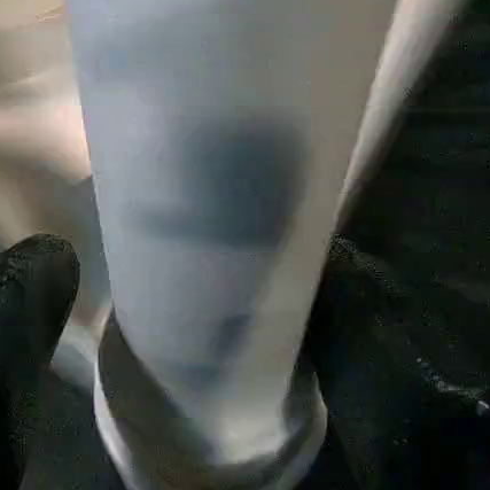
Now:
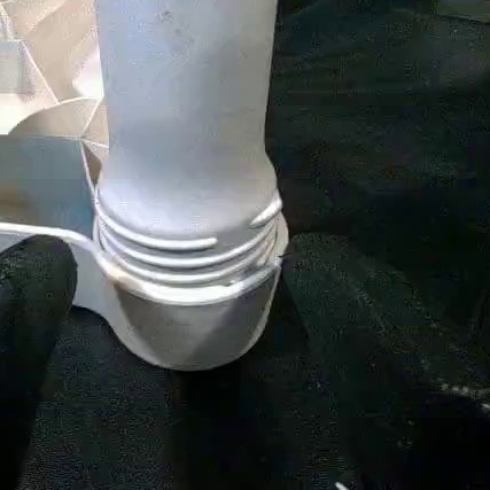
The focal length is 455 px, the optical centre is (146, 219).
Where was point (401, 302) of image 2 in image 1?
on the gripper
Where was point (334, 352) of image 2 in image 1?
on the gripper
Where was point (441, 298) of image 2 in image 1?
out of view
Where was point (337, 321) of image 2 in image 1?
on the gripper
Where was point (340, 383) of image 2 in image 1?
on the gripper
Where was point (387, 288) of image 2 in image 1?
on the gripper
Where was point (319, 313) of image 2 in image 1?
on the gripper
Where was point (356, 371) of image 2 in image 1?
on the gripper
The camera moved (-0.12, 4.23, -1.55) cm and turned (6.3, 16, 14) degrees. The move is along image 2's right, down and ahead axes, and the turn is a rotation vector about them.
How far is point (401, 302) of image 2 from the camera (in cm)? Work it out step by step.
Match in image 1: it moves with the camera, so can't triangulate
Estimated depth ≈ 7.2 cm
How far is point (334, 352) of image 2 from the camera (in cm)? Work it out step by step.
Match in image 1: it moves with the camera, so can't triangulate
Estimated depth ≈ 8.2 cm
